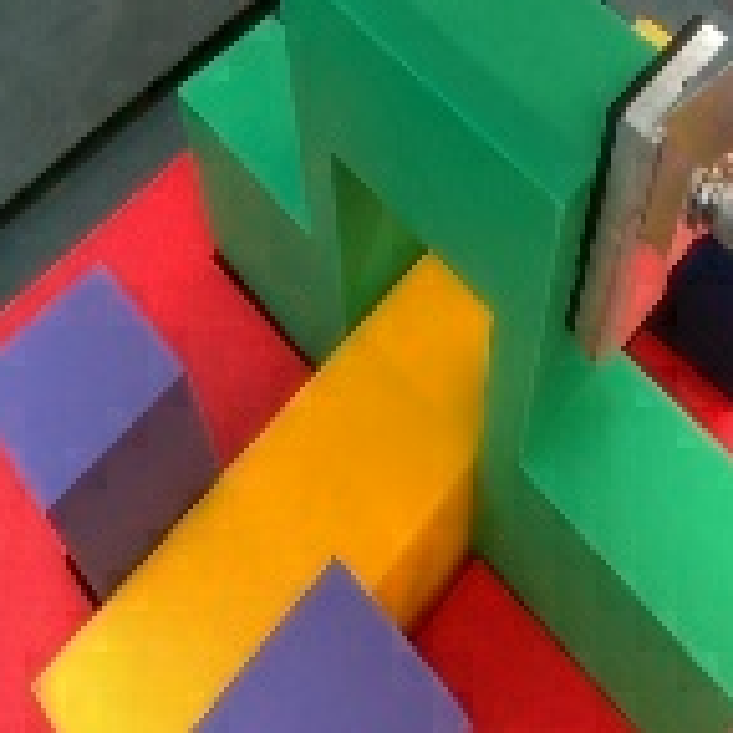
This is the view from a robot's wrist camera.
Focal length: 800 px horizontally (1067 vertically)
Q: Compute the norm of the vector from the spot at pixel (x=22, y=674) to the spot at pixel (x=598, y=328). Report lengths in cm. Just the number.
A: 13.8
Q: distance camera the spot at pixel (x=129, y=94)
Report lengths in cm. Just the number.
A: 33.8
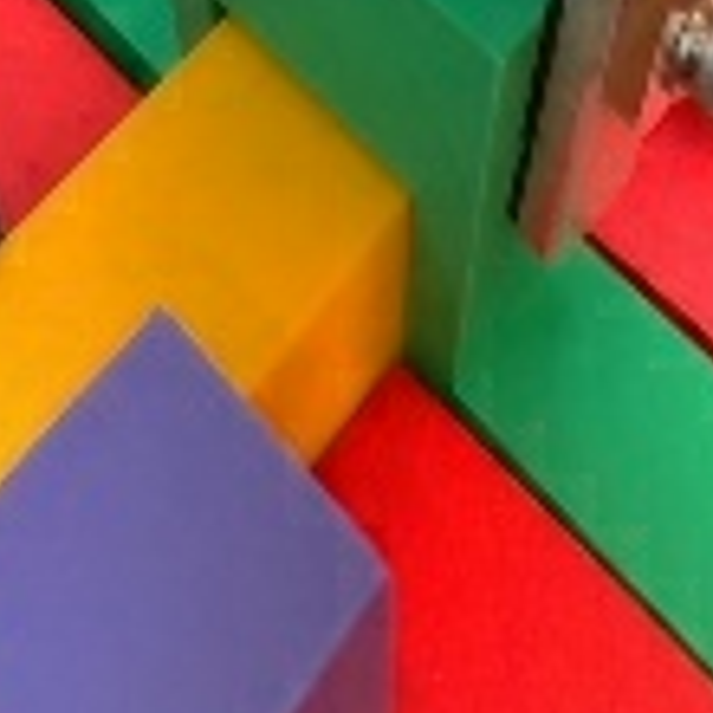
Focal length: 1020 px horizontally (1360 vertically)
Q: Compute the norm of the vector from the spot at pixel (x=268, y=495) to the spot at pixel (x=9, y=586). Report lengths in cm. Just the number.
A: 2.2
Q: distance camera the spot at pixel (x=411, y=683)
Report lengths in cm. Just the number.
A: 13.9
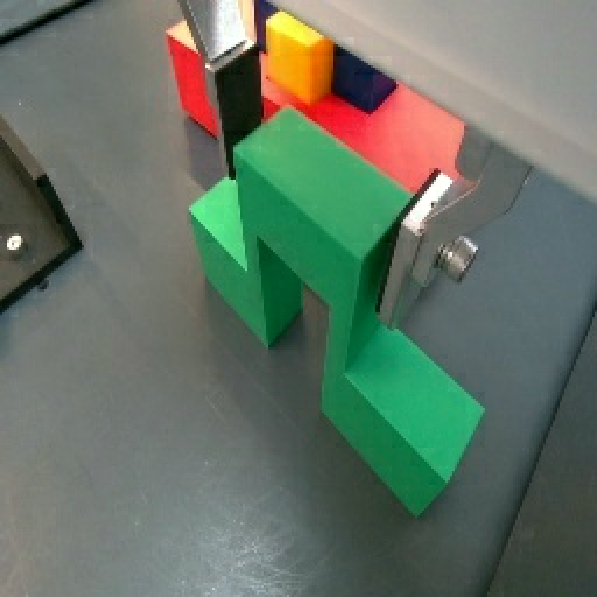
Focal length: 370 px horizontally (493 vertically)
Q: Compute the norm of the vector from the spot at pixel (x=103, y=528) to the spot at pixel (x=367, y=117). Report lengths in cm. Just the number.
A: 21.8
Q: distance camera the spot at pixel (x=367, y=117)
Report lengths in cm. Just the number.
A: 22.1
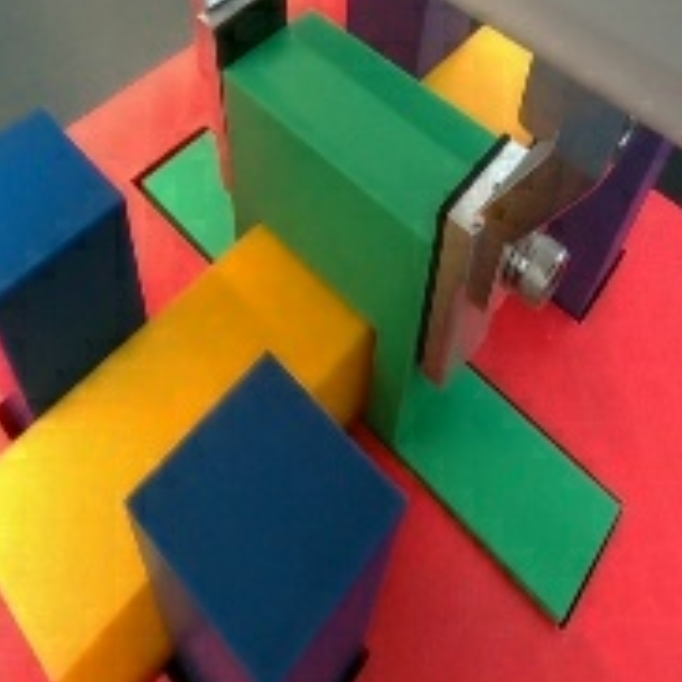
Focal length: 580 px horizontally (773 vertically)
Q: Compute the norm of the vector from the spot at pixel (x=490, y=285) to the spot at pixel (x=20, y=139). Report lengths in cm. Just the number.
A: 9.7
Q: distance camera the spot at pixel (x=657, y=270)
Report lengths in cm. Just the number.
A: 19.6
